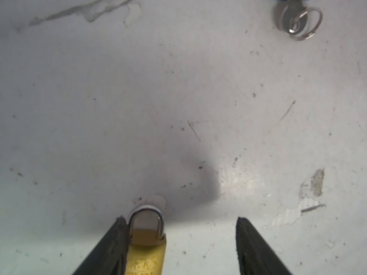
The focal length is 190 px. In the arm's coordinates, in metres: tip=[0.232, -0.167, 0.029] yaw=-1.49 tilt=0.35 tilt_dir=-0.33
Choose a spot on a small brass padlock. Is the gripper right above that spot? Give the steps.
Small brass padlock: pixel (146, 257)
Where the gripper would land: (178, 211)
Error right in the image ~ -0.018 m
Error up in the image ~ -0.016 m
Image right, in the arm's axes = (cos(yaw), sin(yaw)) = (cos(-1.49), sin(-1.49)) = (0.081, -0.997)
Image up, in the arm's axes = (-sin(yaw), cos(yaw)) = (0.997, 0.081)
Move = error right * image right + error up * image up = -0.018 * (0.081, -0.997) + (-0.016) * (0.997, 0.081) = (-0.017, 0.017) m
Goal = tip + move = (0.232, -0.167) + (-0.017, 0.017) = (0.215, -0.150) m
Length of the move = sqrt((-0.017)**2 + 0.017**2) = 0.024 m
Lined up (within 0.02 m)? 0.024 >= 0.02, so no
